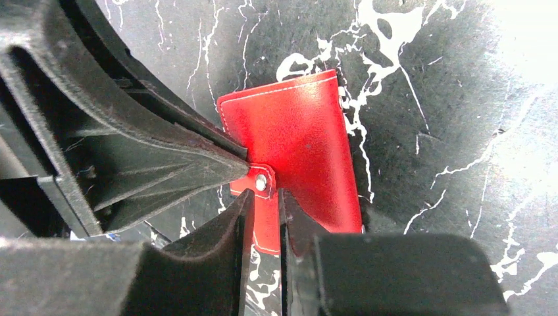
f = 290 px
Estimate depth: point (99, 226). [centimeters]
About 12.2 cm from the camera.
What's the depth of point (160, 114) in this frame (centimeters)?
The depth is 13.0 cm.
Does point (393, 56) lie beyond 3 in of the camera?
yes
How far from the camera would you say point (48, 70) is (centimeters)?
6.7 cm.
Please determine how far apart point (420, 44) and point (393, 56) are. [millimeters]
Straight line: 12 mm.
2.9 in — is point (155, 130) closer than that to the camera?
no
